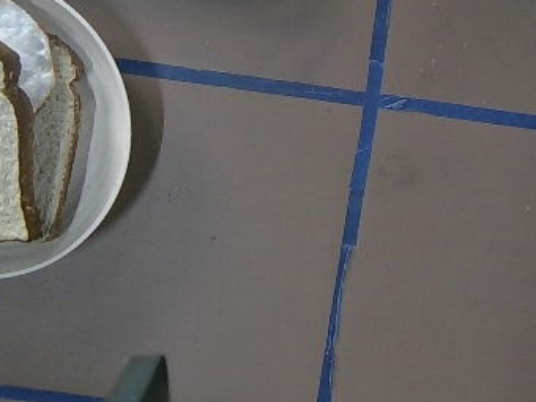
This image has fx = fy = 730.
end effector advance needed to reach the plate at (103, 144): 332 millimetres
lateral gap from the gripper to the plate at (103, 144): left by 167 millimetres
